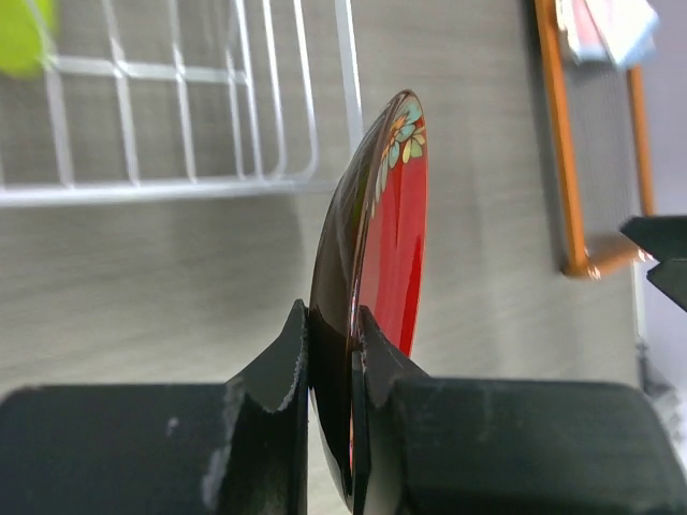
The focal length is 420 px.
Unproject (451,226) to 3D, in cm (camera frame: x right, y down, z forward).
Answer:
(9.6, -3.0, 37.9)

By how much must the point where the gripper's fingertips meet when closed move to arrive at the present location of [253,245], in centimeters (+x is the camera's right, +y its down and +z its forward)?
(-5.8, -2.8, 13.4)

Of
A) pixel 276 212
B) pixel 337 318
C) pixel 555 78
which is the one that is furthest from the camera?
pixel 555 78

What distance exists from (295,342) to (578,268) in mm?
428

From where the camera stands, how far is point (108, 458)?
31 millimetres

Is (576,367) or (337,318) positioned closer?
(337,318)

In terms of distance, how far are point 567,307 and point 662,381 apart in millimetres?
289

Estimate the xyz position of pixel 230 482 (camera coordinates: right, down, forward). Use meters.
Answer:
(-0.009, 0.017, 0.032)

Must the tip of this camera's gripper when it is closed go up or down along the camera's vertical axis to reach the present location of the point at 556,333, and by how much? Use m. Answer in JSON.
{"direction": "down", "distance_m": 0.064}

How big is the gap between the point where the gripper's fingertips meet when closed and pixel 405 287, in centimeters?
7.2

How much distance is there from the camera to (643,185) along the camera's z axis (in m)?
0.526

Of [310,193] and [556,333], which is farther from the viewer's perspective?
[556,333]

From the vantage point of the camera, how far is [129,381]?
245 mm

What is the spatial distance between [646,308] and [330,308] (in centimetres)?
63.9

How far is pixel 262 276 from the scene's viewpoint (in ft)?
0.943

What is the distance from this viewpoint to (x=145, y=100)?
0.247 metres

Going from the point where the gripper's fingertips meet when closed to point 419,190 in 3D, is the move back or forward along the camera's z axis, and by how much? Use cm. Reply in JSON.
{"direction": "forward", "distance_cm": 5.7}

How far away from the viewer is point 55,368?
22.6cm

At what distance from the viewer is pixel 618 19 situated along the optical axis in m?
0.427

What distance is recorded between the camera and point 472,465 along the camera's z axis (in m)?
0.031

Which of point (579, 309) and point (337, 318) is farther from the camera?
point (579, 309)

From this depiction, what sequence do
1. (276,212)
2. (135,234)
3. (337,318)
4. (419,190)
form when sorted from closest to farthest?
(337,318) < (419,190) < (135,234) < (276,212)

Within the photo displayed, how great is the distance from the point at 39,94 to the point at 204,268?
12.7cm

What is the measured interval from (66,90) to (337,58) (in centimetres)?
18.1

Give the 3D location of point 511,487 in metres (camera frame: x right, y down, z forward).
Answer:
(0.012, 0.016, 0.030)

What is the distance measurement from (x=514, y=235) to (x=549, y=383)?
0.422 m

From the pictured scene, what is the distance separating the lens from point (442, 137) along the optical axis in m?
0.372
